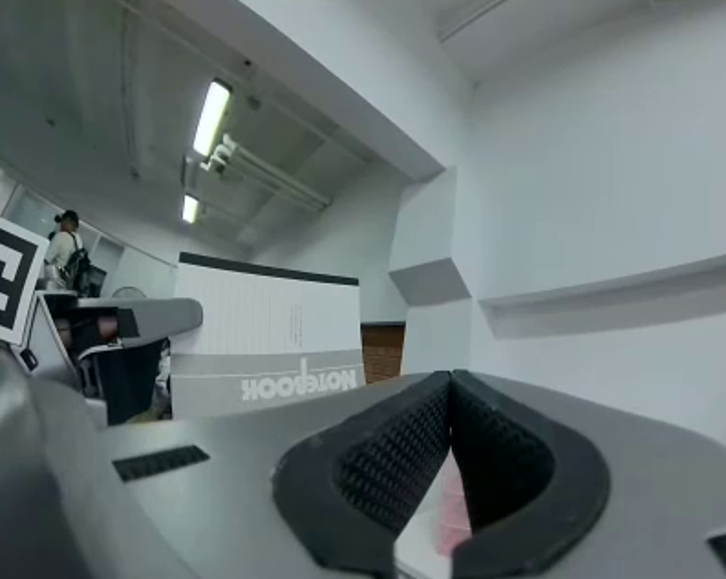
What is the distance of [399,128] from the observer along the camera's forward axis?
3.682 feet

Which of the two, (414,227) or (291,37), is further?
(414,227)

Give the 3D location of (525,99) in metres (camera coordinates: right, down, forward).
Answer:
(0.904, -1.116, 1.171)

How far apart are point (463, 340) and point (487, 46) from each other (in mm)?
1920

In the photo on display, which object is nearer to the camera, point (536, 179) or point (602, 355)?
point (602, 355)

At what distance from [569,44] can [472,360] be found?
1.98 metres

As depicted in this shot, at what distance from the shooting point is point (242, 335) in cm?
27.4

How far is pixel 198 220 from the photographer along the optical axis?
5550 mm

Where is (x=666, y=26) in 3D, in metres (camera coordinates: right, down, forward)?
(1.473, -1.340, 0.422)

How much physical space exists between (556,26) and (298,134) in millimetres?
2746

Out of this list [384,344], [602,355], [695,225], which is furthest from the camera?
[384,344]

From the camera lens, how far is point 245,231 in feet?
18.15

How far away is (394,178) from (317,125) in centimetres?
106.5

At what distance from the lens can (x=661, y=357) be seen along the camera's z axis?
0.58 m

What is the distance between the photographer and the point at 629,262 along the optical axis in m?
0.62

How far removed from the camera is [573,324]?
0.89 m

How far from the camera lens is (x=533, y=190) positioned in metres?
1.01

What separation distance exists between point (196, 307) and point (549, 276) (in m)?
1.04

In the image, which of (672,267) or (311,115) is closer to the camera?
(672,267)

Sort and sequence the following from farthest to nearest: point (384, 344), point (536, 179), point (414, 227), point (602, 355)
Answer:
point (384, 344) > point (414, 227) > point (536, 179) > point (602, 355)

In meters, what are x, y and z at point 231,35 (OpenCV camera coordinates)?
(-0.614, -0.953, 0.838)

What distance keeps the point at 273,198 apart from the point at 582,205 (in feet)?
13.36

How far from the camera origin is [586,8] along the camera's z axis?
0.74 m
